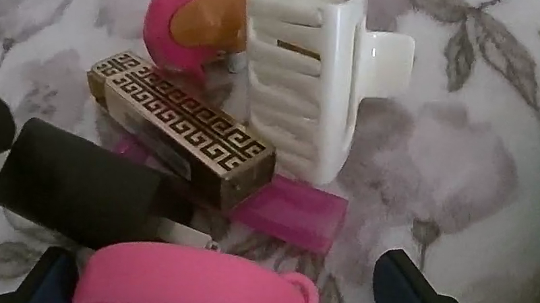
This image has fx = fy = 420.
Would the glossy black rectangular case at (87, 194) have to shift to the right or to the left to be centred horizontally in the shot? right
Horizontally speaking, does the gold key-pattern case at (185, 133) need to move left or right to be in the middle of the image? right
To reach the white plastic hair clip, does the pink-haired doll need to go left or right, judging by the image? right
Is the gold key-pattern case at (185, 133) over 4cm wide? No.
